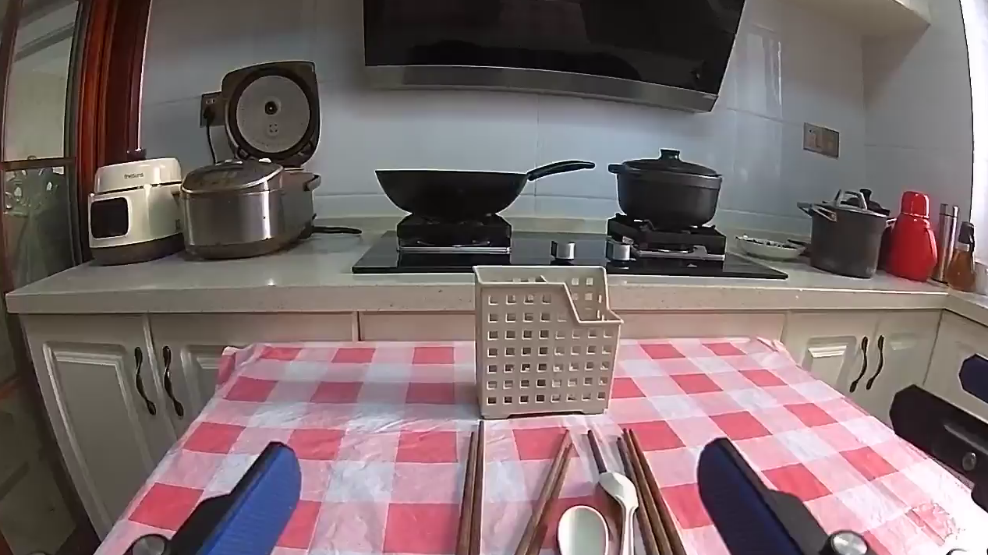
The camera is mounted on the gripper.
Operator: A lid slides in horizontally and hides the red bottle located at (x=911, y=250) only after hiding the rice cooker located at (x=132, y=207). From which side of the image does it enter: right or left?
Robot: left
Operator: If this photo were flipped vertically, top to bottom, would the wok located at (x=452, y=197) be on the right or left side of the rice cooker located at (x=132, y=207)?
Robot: right
